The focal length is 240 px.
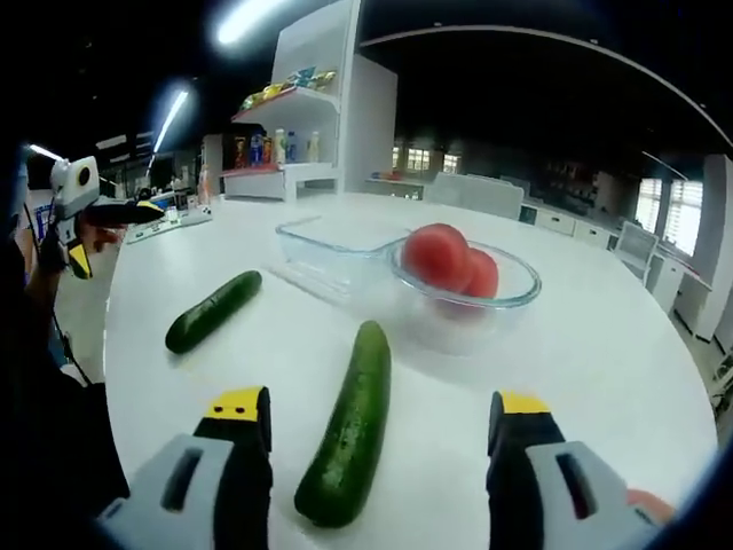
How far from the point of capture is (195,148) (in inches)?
165.54

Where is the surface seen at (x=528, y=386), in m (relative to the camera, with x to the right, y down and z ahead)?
(0.131, 0.098, 0.166)

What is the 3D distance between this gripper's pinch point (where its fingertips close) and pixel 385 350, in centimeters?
4.7

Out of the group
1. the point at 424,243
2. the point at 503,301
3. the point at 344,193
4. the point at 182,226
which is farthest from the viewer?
the point at 344,193

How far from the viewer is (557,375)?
6.78 inches

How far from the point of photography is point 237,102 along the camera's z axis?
357.5 cm

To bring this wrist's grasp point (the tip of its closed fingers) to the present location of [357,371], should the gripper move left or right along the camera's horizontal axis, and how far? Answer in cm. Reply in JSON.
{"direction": "left", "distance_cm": 2.6}

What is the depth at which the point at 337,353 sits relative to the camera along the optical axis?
0.205m

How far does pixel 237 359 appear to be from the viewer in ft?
0.595

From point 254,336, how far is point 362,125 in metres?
3.253

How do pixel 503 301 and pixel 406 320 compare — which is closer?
pixel 503 301

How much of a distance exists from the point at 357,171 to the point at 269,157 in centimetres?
205.0

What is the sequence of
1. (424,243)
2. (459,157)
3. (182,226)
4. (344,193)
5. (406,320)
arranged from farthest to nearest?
(459,157) > (344,193) > (182,226) > (406,320) > (424,243)

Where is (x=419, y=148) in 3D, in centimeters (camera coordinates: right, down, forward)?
(65.1, -205.0, 348.9)

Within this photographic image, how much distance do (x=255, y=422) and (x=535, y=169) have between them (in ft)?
13.147

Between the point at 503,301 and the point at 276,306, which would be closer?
the point at 503,301

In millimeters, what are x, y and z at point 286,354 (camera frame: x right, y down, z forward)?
(-83, 71, 197)

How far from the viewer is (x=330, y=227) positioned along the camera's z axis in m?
0.422

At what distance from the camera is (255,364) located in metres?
0.180

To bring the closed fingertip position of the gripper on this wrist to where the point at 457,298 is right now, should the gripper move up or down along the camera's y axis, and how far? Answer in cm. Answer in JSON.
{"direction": "up", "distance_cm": 3.7}

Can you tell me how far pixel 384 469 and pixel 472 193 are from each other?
113.0 cm

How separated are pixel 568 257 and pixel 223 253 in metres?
0.836

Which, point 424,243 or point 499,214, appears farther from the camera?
point 499,214

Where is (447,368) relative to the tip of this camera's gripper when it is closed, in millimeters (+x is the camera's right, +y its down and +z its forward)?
(47, 25, 65)

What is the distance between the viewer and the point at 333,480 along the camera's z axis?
80mm

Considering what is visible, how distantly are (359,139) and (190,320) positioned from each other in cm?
317.8

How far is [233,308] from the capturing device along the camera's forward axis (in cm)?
23.3
